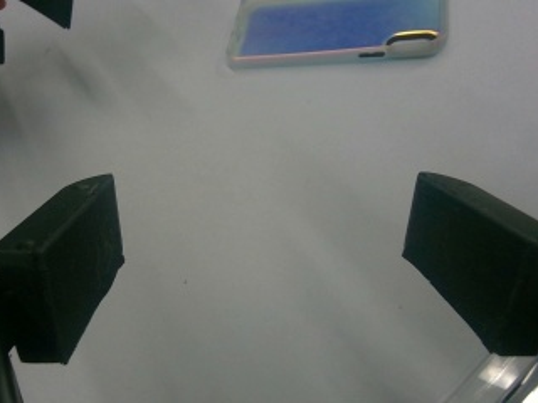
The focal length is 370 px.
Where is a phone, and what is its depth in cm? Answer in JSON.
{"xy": [290, 31], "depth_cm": 27.0}
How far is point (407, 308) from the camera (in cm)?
16.7
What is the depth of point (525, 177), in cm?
17.6
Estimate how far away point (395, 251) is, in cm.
18.0
